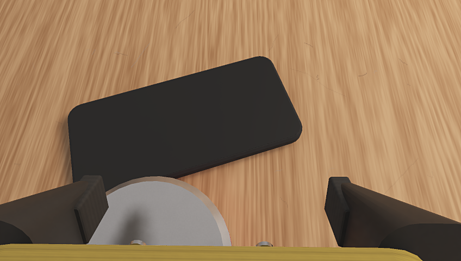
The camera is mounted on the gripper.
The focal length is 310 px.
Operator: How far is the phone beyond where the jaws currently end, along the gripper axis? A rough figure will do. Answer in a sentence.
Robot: Along where the gripper points, the separation between its tips and the phone is 81 mm.
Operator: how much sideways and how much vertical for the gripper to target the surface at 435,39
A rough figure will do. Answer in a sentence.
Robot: Along its own axes, the gripper should go toward the surface at 435,39 by 165 mm to the right and 41 mm up.
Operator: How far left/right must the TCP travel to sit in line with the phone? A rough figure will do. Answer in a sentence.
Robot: Measured sideways from the fingers, the position of the phone is 27 mm to the left.
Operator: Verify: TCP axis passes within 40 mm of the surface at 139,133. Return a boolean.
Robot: false
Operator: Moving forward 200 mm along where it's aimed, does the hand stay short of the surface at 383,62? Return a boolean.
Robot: false
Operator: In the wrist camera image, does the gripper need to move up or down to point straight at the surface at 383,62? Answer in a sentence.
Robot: In my own camera frame, to point at the surface at 383,62 I have to go up.
